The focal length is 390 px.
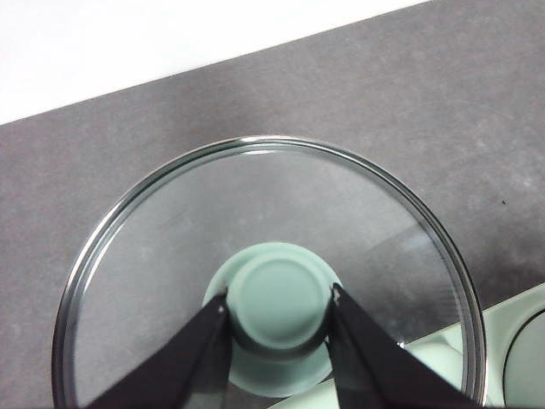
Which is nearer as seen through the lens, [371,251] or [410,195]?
[410,195]

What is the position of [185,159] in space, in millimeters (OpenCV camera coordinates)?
(-37, -19, 167)

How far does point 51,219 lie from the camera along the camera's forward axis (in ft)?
1.32

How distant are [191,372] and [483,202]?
1.345 ft

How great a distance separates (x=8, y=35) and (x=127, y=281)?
10.52 inches

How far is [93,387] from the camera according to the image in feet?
1.07

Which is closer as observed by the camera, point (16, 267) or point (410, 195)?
point (410, 195)

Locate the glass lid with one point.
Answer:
(170, 257)

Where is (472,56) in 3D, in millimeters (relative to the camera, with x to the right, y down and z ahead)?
(251, -187, 493)

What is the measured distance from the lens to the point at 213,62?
0.48 metres

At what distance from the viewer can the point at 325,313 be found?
4.15 inches

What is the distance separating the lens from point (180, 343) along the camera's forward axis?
0.09m

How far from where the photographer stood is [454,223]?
0.40 metres

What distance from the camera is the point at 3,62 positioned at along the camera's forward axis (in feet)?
1.32

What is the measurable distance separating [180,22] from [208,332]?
1.423ft

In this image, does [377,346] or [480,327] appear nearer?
[377,346]

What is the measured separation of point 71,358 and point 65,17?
0.37m

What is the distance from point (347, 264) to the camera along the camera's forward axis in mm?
377
